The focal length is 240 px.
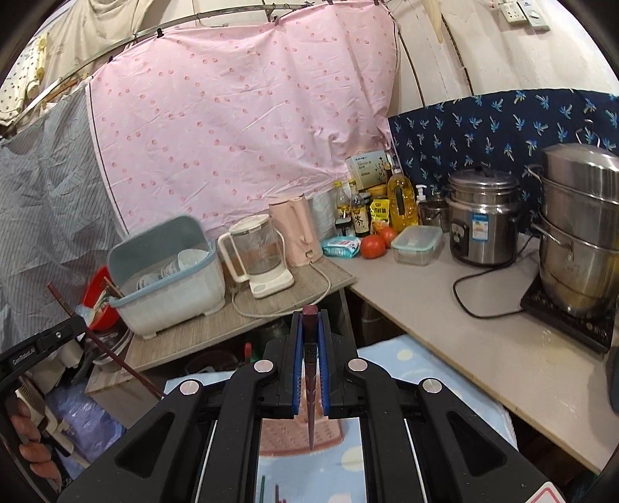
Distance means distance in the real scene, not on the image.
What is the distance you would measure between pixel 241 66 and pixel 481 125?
37.30 inches

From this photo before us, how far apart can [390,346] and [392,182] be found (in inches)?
23.13

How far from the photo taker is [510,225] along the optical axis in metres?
0.490

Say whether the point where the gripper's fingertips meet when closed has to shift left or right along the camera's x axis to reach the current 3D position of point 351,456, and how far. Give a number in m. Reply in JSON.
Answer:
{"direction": "right", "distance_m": 0.065}

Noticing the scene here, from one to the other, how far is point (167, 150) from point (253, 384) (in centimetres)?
93.5

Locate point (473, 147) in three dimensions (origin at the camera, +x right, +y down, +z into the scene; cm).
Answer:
(60.7, -42.5, 67.5)

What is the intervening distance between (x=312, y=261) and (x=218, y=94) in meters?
0.746

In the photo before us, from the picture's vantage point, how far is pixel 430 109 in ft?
2.496

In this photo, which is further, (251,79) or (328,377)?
(251,79)

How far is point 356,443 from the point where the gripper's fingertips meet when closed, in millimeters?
343

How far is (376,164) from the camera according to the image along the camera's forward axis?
1.090 meters

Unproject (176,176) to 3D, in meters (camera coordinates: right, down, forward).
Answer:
(-0.503, -0.314, 0.756)

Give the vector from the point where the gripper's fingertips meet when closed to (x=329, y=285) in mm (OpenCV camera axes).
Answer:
(52, 36, 563)

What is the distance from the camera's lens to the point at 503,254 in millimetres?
534

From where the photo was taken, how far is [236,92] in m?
0.740

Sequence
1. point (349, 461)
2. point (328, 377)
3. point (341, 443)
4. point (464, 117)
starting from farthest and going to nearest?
point (464, 117), point (341, 443), point (349, 461), point (328, 377)

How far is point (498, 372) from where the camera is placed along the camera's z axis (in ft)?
1.002

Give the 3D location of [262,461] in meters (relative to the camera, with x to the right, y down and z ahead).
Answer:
(-0.088, 0.361, 0.313)

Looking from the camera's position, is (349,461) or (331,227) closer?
(349,461)

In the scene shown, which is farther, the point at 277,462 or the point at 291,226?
the point at 291,226

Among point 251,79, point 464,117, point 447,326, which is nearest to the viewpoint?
point 447,326

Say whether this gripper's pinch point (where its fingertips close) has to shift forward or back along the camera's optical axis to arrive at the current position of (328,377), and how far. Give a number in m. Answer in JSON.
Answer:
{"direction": "back", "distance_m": 0.057}

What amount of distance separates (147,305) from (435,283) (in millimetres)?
846

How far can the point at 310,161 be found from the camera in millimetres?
965

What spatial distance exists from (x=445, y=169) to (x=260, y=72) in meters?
0.893

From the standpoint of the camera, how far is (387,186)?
84.6cm

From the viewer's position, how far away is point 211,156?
0.786 meters
